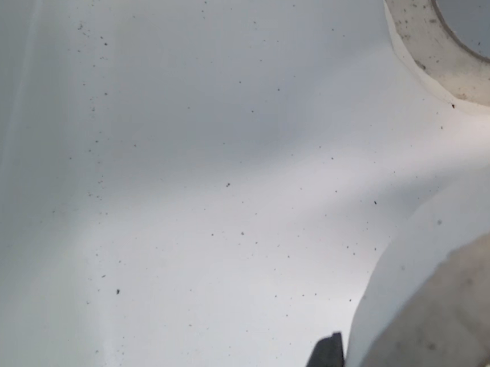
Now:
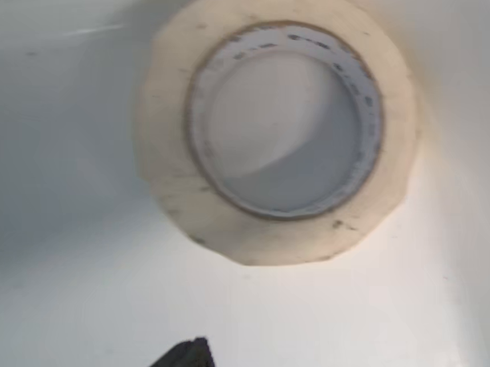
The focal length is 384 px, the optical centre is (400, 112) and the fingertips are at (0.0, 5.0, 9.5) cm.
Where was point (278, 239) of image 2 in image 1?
out of view
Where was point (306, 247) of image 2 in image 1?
out of view
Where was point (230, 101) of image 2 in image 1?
out of view
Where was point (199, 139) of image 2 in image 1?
out of view
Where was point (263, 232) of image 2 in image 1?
[478, 72]
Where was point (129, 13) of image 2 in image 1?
out of view
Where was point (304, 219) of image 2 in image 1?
out of view
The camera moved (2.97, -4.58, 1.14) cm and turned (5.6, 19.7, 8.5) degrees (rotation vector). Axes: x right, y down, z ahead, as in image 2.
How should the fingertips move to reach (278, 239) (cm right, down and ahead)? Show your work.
Match in image 1: out of view, so can't triangulate
Depth by eye ≈ 15.5 cm
Right of the camera ≈ -4.9 cm
Down from the camera ≈ 4.8 cm
Offset = (right, down, depth) − fingertips = (-4.9, 4.8, 15.5) − (0.0, 5.0, 9.5) = (-4.9, -0.2, 6.0) cm
Between the fingers? no
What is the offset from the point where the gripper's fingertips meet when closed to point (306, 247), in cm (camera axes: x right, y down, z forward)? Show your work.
Match in image 1: out of view, so can't triangulate
Depth by eye ≈ 15.8 cm
Right of the camera ≈ -3.9 cm
Down from the camera ≈ 5.2 cm
Offset = (right, down, depth) − fingertips = (-3.9, 5.2, 15.8) − (0.0, 5.0, 9.5) = (-3.9, 0.2, 6.3) cm
Between the fingers? no
